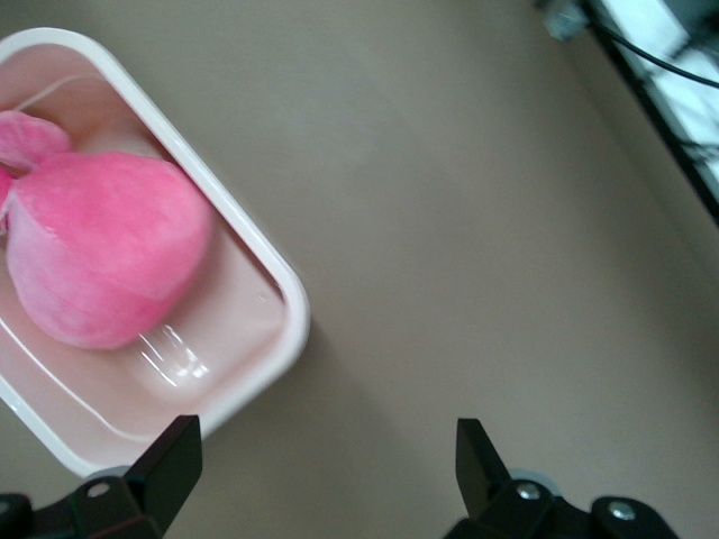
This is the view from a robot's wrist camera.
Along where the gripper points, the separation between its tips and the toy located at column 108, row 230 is 0.209 m.
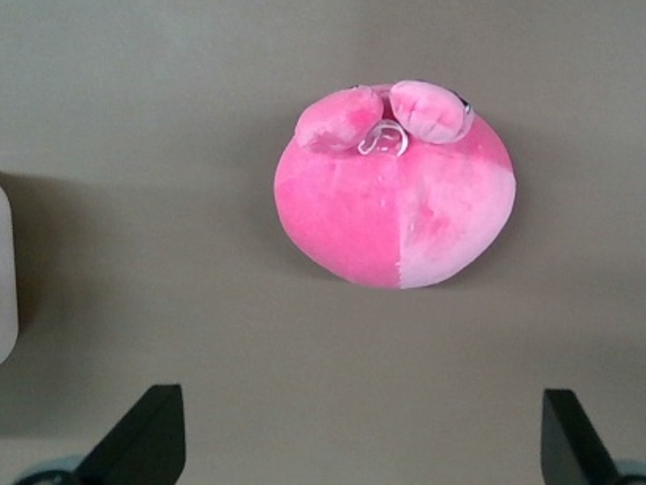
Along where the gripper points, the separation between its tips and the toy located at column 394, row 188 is 0.259 m.
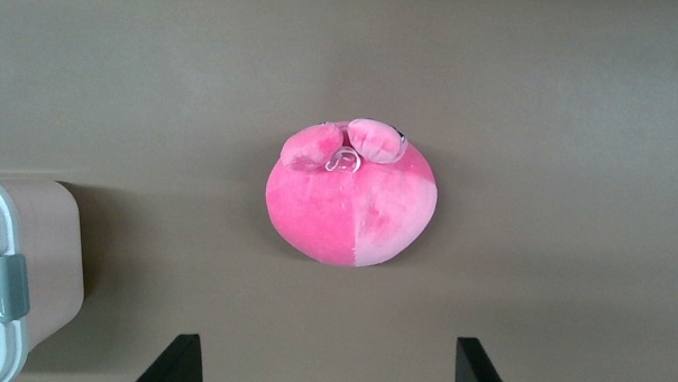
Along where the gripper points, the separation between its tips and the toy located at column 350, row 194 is 0.260 m.
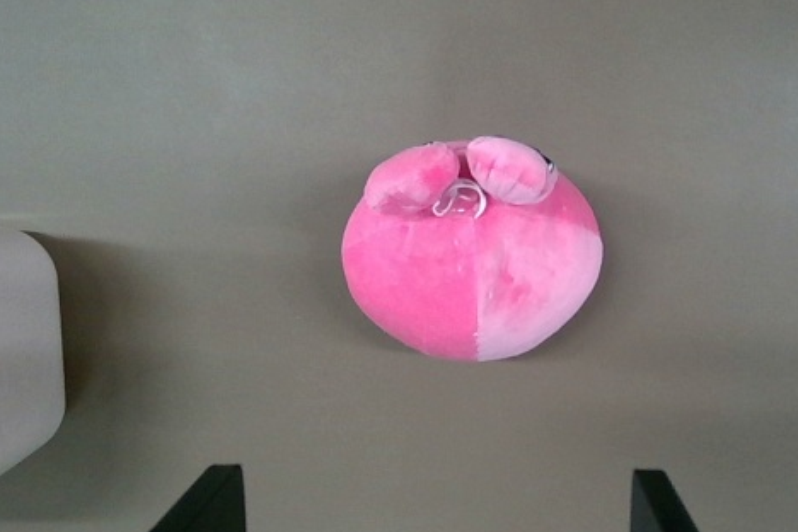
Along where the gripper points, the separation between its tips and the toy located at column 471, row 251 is 0.258 m.
